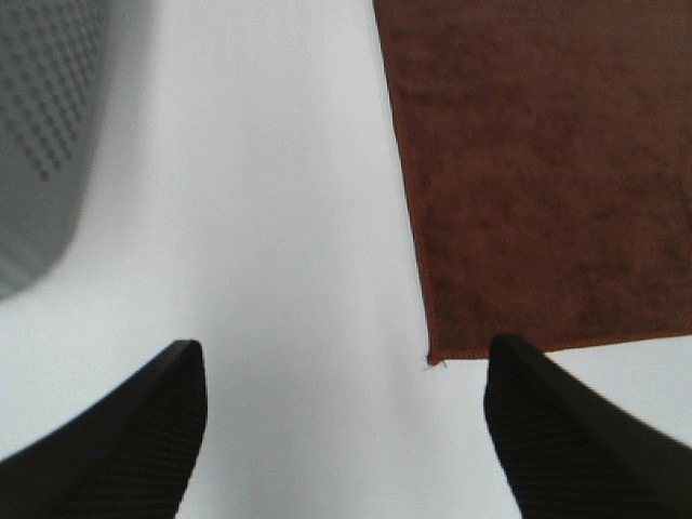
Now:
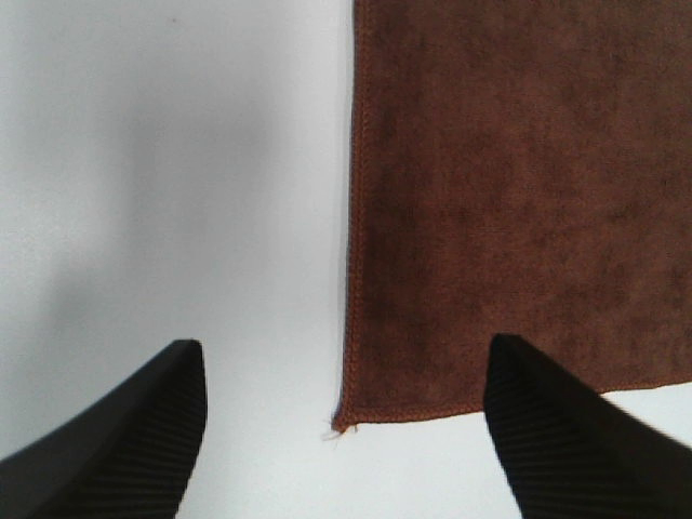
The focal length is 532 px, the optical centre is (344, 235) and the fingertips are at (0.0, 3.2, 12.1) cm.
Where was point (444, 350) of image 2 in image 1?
[496, 310]
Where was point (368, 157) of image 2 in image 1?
[416, 199]
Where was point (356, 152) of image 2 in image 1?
[409, 198]
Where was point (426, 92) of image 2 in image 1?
[444, 161]
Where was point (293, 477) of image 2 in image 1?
[407, 396]
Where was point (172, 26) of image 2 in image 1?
[303, 154]
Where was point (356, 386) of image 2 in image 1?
[438, 333]
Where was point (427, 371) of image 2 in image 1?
[487, 324]
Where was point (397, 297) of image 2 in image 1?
[453, 276]
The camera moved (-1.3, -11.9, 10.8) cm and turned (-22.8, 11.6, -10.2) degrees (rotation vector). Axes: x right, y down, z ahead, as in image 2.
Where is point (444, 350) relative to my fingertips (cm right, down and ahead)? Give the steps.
Same point in image 1: (496, 310)
Lens distortion: small
Without the rotation = (496, 310) rotated by (22.8, -11.6, 10.2) degrees = (389, 112)
Parallax in y = 112 - 350 = -238 px
Pixels from centre = 112 - 235 = -123 px
Depth = (focal length × move down - pixels from centre × move ahead) / parallax = (532 × (-11.9) - (-123) × 10.8) / (-238) = (-6330.8 - (-1328.4)) / (-238) = -5002.4 / (-238) = 21.0 cm
Right of the camera = (x - centre x) × depth / focal length = (444 - 344) × 21.0 / 532 = 3.9 cm
Down from the camera = (y - centre y) × depth / focal length = (350 - 235) × 21.0 / 532 = 4.5 cm
From the fingertips = (right, down, depth) - fingertips = (3.9, 4.5, 21.0) - (0.0, 3.2, 12.1) = (3.9, 1.3, 8.9) cm
Between the fingers? no
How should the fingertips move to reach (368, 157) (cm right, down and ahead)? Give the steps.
Same point in image 1: (416, 199)
Lens distortion: small
Without the rotation = (416, 199) rotated by (22.8, -11.6, 10.2) degrees = (335, -25)
Parallax in y = -25 - 157 = -182 px
Pixels from centre = -25 - 235 = -260 px
Depth = (focal length × move down - pixels from centre × move ahead) / parallax = (532 × (-11.9) - (-260) × 10.8) / (-182) = (-6330.8 - (-2808)) / (-182) = -3522.8 / (-182) = 19.4 cm
Right of the camera = (x - centre x) × depth / focal length = (368 - 344) × 19.4 / 532 = 0.9 cm
Down from the camera = (y - centre y) × depth / focal length = (157 - 235) × 19.4 / 532 = -2.8 cm
From the fingertips = (right, down, depth) - fingertips = (0.9, -2.8, 19.4) - (0.0, 3.2, 12.1) = (0.9, -6.0, 7.3) cm
Between the fingers? no
